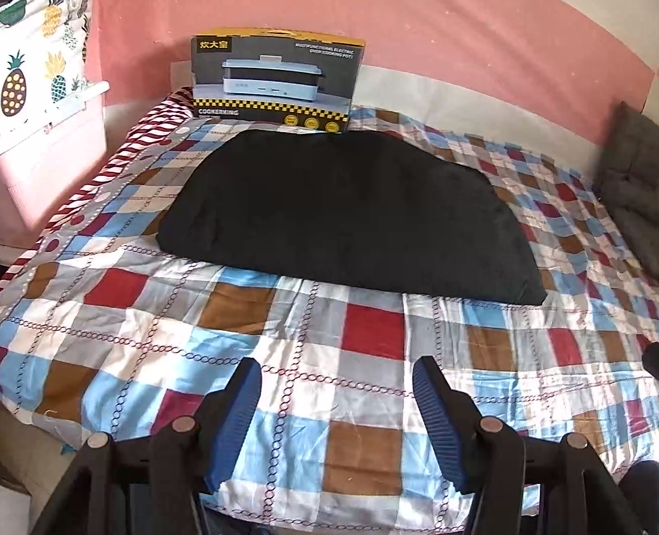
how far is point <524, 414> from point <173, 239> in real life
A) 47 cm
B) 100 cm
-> A) 47 cm
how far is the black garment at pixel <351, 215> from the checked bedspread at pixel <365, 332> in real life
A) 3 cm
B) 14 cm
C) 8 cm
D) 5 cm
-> B) 14 cm
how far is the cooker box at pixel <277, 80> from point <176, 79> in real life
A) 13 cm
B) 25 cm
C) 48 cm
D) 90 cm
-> C) 48 cm
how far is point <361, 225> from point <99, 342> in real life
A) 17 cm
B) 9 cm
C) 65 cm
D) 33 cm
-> D) 33 cm
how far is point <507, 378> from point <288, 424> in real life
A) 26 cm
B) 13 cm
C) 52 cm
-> A) 26 cm
